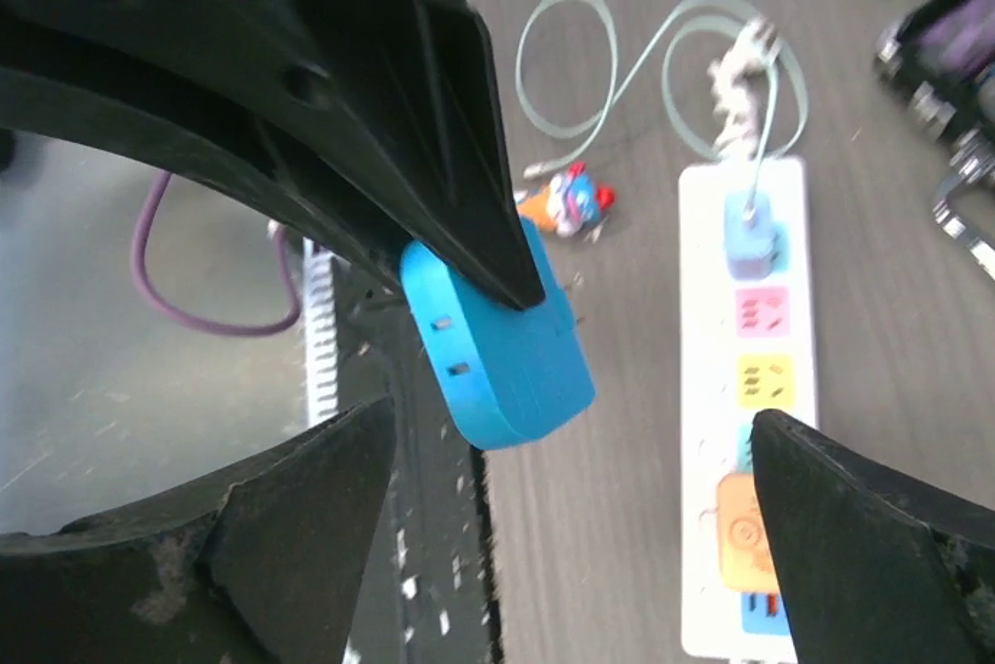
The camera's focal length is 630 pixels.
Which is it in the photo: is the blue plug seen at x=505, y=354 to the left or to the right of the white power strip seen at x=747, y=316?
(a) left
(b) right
(a) left
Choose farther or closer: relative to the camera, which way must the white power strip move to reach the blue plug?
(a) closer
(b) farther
(a) closer
